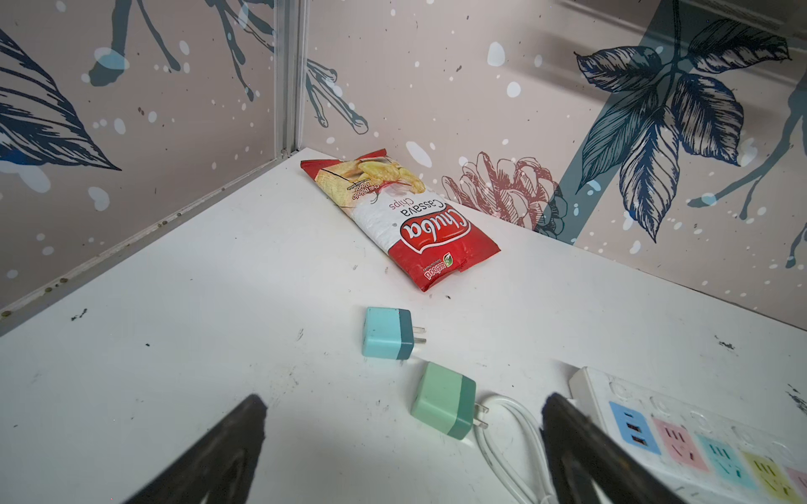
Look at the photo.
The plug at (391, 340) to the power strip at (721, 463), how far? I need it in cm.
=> Straight line: 30.3 cm.
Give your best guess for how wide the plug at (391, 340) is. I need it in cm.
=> The plug at (391, 340): about 4.6 cm.
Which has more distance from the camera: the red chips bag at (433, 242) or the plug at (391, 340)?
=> I think the red chips bag.
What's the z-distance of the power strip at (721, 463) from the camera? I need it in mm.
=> Around 246 mm.
